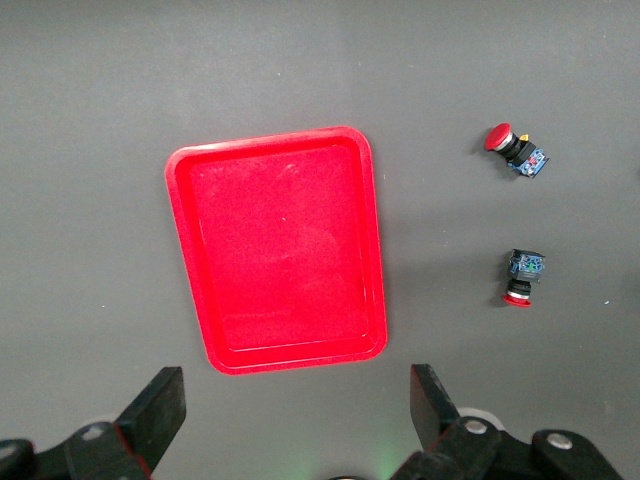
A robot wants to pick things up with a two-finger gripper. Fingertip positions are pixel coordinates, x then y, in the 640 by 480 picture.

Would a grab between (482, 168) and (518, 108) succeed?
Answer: Yes

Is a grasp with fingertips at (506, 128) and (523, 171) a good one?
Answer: No

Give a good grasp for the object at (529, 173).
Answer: [[499, 170], [531, 129]]

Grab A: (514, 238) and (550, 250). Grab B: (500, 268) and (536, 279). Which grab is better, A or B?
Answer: B

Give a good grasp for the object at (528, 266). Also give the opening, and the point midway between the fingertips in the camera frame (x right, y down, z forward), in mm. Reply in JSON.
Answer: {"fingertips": [[502, 250], [535, 294]], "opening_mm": 90, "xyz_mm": [282, 41, 555]}

